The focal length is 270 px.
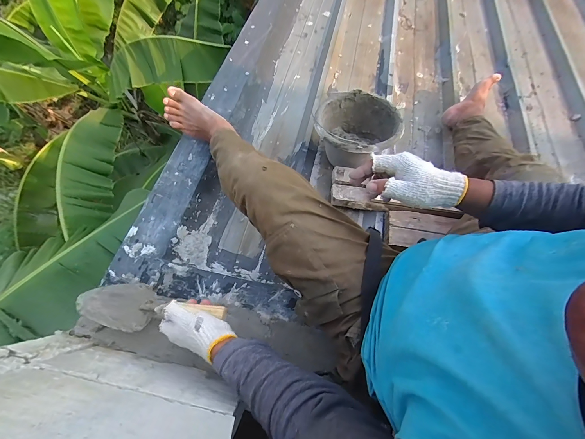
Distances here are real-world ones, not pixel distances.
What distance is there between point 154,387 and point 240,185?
337 mm

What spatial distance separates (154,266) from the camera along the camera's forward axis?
25.42 inches

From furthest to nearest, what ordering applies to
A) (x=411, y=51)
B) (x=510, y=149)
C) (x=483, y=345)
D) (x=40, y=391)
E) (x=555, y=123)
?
(x=411, y=51)
(x=555, y=123)
(x=510, y=149)
(x=40, y=391)
(x=483, y=345)

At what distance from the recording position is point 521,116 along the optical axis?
1062 mm

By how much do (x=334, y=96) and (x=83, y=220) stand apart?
5.773 feet

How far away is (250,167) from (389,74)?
997 mm

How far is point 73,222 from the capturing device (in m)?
1.689

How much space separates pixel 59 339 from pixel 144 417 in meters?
0.295

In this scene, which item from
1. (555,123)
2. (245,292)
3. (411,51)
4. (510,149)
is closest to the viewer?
(245,292)

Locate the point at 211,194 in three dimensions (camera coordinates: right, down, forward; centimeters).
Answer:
(-23.8, -7.3, 80.5)

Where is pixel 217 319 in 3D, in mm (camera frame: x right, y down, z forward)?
(-130, 173, 476)

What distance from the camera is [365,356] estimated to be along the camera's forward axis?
0.422 metres

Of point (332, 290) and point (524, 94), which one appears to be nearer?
point (332, 290)

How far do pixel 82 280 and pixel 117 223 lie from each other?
1.180ft

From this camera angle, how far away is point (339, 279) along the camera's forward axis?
448 mm

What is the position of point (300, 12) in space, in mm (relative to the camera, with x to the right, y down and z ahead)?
(40, -1026, 1361)

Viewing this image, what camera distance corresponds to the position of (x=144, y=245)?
67.1cm

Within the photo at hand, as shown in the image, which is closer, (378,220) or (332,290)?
(332,290)

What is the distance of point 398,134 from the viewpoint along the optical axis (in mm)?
767

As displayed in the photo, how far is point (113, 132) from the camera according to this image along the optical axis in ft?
7.824

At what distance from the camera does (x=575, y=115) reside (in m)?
1.080

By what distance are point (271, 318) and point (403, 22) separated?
5.196ft

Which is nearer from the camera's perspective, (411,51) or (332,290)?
(332,290)
